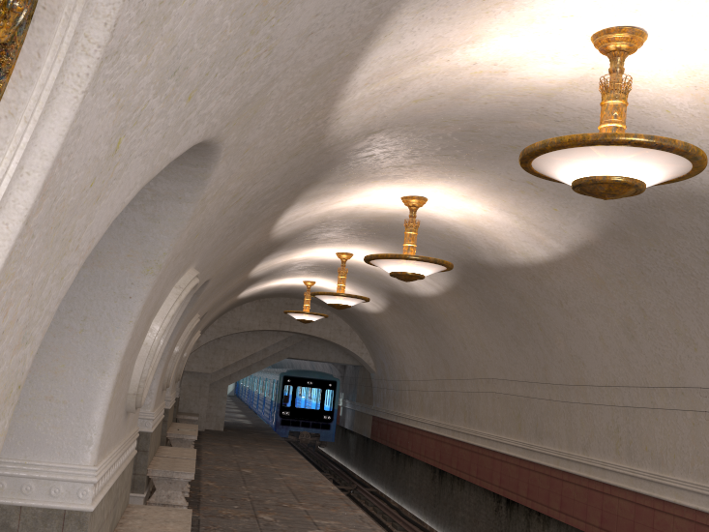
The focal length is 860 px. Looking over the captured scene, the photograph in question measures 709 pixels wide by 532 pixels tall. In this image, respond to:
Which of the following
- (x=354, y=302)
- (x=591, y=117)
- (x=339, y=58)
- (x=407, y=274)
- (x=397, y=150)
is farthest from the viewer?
(x=354, y=302)

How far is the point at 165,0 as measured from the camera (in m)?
1.82

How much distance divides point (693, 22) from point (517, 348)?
8568 mm

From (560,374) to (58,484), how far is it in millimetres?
8253

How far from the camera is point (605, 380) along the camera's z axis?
10515 mm

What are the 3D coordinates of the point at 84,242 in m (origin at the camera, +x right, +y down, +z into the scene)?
(-0.78, -0.07, 2.44)

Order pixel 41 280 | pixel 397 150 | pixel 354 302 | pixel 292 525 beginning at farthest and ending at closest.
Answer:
pixel 354 302
pixel 292 525
pixel 397 150
pixel 41 280

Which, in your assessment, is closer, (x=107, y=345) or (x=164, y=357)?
(x=107, y=345)

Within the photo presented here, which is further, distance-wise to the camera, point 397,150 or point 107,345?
point 397,150

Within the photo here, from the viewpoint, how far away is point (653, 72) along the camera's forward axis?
18.1 ft

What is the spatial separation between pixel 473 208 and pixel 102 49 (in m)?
8.66

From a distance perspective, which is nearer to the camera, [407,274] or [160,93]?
[160,93]

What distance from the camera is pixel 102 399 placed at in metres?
4.96

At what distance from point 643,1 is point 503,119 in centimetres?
216

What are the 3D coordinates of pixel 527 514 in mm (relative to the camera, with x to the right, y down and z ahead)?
(2624, 3770, 13075)

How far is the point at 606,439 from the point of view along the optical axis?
1065 centimetres

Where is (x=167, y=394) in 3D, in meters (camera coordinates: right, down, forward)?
(-3.68, 2.53, 16.66)

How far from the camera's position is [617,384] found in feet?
33.7

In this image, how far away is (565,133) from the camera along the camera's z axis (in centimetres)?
690

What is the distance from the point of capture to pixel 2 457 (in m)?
4.84

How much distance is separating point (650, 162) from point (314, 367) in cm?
3269

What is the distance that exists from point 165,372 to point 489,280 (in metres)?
4.75

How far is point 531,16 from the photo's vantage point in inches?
186
